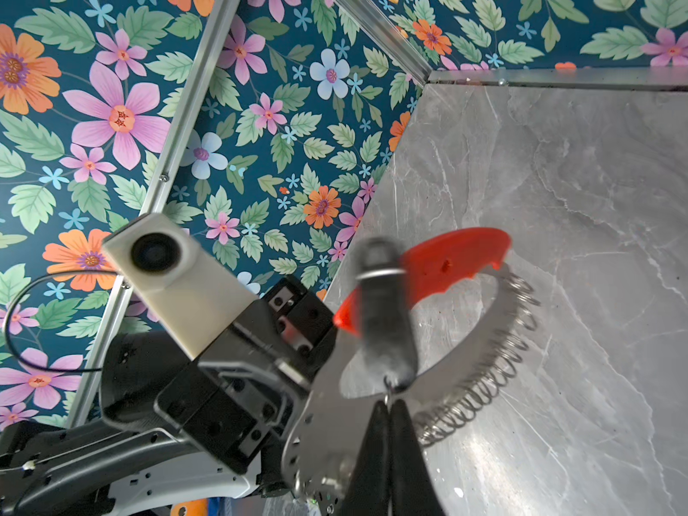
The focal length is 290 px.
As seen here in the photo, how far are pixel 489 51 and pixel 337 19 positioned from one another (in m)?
0.31

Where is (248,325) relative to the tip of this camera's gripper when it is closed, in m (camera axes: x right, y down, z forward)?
(-0.067, -0.011, 0.085)

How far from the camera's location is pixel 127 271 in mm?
167

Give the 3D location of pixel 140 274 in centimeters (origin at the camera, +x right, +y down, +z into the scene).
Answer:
(-10.3, 0.7, 16.9)

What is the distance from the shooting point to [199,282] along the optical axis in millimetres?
191

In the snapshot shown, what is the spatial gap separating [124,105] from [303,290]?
52.2 centimetres

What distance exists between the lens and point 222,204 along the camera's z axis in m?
0.66

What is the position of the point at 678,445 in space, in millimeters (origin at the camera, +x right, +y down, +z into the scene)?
(289, 154, 213)

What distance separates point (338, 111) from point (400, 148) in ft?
0.53

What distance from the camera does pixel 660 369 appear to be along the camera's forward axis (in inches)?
9.07

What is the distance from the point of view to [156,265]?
17.5 cm

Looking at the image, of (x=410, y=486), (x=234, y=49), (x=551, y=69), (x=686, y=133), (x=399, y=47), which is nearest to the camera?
(x=410, y=486)

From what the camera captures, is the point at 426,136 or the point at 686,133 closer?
the point at 686,133

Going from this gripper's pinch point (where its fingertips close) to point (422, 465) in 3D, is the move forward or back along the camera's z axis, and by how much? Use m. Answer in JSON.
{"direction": "back", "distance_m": 0.028}

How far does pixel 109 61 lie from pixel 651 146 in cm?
75.5

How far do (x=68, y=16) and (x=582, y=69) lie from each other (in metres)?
0.74

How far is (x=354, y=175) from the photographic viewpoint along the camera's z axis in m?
0.74

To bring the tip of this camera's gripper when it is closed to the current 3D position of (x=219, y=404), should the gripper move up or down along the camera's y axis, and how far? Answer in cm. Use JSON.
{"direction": "down", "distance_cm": 3.1}

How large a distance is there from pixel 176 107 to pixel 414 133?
1.485 ft

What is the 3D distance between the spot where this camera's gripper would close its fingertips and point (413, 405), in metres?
0.06

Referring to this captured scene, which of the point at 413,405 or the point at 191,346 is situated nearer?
the point at 413,405

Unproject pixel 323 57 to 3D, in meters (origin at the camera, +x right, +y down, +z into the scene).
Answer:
(-0.039, -0.390, 0.601)

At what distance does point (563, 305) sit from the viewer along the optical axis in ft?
1.01

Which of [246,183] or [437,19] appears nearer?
[437,19]

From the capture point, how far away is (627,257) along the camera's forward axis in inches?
10.49

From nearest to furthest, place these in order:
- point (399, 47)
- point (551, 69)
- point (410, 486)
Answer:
point (410, 486) → point (551, 69) → point (399, 47)

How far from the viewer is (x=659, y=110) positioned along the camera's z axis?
26.7 cm
